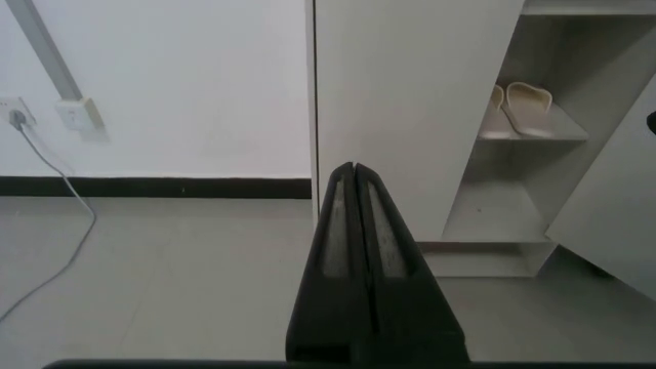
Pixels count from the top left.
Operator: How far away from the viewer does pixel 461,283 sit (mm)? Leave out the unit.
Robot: 711
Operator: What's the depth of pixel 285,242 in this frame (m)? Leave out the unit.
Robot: 0.783
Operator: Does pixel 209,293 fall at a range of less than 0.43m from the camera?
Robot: No.
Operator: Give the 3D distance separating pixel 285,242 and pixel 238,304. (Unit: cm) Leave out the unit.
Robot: 17.6
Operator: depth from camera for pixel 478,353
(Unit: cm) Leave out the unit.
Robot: 60.5
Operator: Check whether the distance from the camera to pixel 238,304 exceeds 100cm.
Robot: No.
